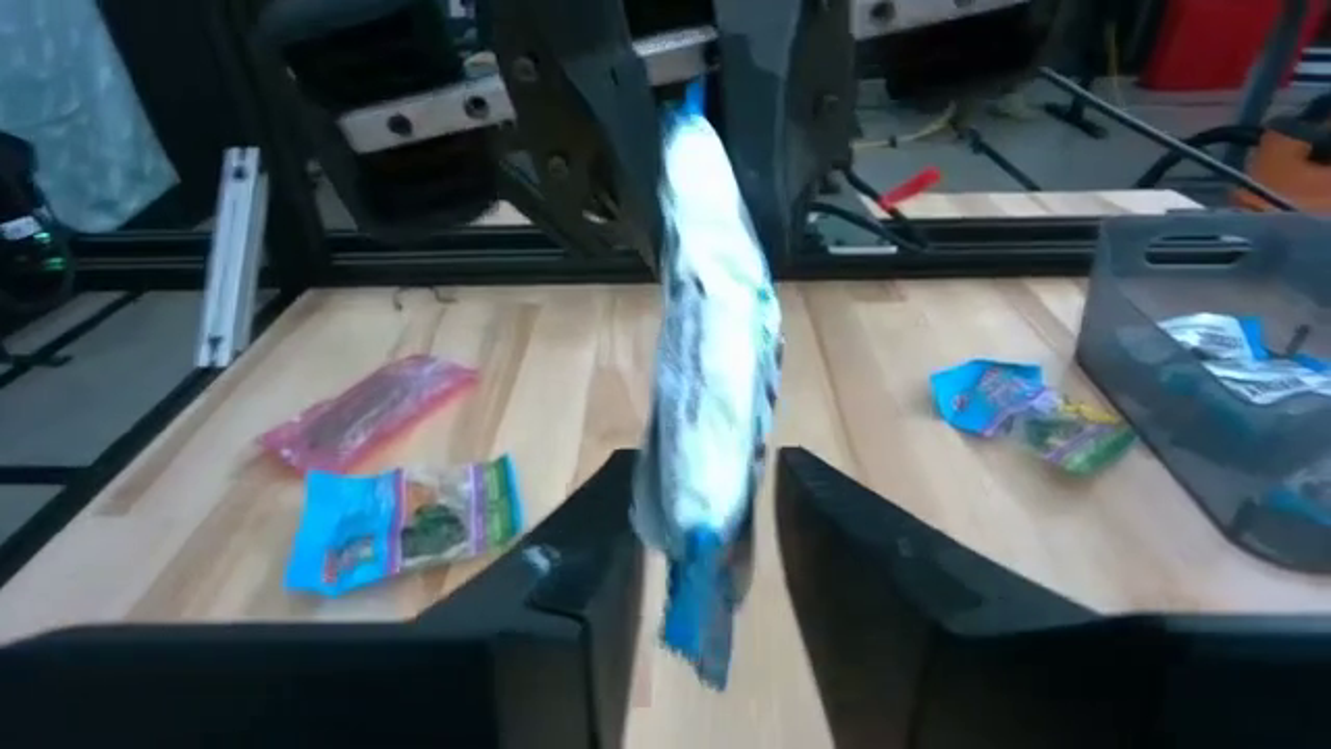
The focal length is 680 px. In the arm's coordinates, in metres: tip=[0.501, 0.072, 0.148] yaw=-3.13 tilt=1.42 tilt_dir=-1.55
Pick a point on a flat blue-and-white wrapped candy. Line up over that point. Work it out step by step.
Flat blue-and-white wrapped candy: at (708, 396)
Going straight down, the gripper lands at: (727, 483)
Gap right in the picture ≈ -0.003 m
Gap up in the picture ≈ -0.015 m, after correcting for the viewing angle (in raw pixels, the point is above the landing spot)
Picture right, in the arm's axes = (cos(yaw), sin(yaw)) = (cos(-3.13), sin(-3.13)) = (-1.000, -0.012)
Picture up, in the arm's axes = (-sin(yaw), cos(yaw)) = (0.012, -1.000)
Move = gap right * picture right + gap up * picture up = -0.003 * (-1.000, -0.012) + (-0.015) * (0.012, -1.000) = (0.003, 0.015) m
Target = tip + move = (0.501, 0.072) + (0.003, 0.015) = (0.504, 0.087) m
Length of the move = sqrt(0.003^2 + 0.015^2) = 0.015 m
Lined up to begin with (within 0.02 m)? 0.015 < 0.02, so yes
